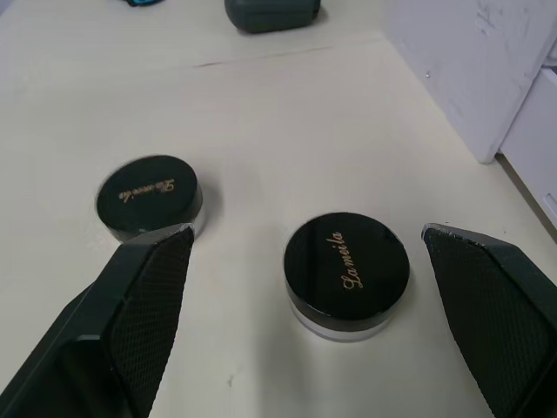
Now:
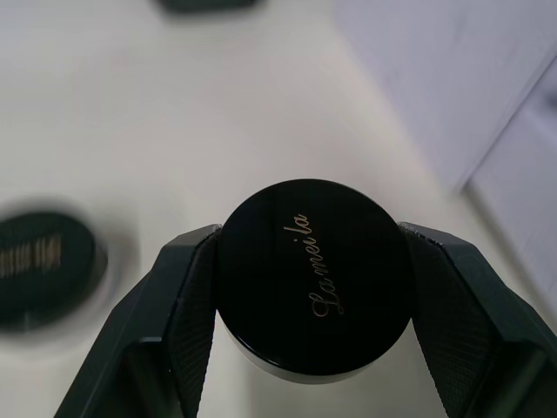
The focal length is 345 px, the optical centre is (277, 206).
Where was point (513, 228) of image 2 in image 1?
[541, 184]
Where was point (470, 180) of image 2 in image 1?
[499, 150]
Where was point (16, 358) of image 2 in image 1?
hidden
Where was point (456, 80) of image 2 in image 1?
[484, 61]
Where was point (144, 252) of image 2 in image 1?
[226, 200]
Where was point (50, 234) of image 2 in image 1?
[165, 177]
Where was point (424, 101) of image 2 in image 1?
[459, 84]
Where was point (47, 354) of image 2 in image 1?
hidden
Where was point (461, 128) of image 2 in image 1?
[490, 101]
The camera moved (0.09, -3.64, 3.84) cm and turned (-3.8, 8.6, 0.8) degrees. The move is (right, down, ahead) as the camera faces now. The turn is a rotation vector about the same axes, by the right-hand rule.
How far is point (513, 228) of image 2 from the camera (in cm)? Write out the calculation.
Match in image 1: (541, 184)
Lens distortion: too large to triangulate
Depth by eye: about 15.9 cm
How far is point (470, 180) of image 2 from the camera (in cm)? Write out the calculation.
Match in image 1: (499, 150)
Lens distortion: small
With the camera's turn undone = (499, 150) rotated by (3.8, -8.6, -0.8) degrees = (433, 129)
Shift in y = 129 - 180 = -51 px
Pixels from centre = 129 - 206 = -77 px
Depth = (focal length * move down - pixels from centre * move ahead) / shift = (345 * (-3.64) - (-77) * 3.84) / (-51) = (-1255.8 - (-295.68)) / (-51) = -960.12 / (-51) = 18.8 cm
